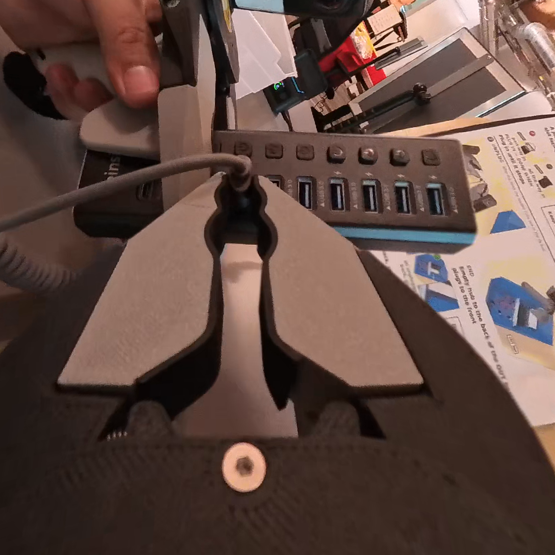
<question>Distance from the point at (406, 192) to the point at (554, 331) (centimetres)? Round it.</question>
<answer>30 cm</answer>
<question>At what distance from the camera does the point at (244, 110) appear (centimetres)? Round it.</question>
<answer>48 cm</answer>
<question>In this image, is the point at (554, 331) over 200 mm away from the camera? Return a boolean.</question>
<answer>true</answer>
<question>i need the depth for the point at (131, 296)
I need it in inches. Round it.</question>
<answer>3 in</answer>
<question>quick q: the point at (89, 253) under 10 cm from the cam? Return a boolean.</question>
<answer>false</answer>
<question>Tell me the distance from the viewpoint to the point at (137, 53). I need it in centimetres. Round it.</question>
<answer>13 cm</answer>
